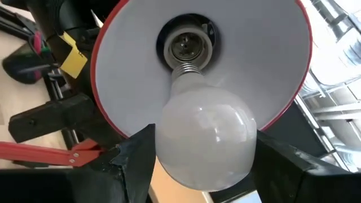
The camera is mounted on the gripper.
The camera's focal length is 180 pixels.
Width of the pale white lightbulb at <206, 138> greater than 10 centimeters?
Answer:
No
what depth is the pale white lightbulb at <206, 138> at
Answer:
8.4 centimeters
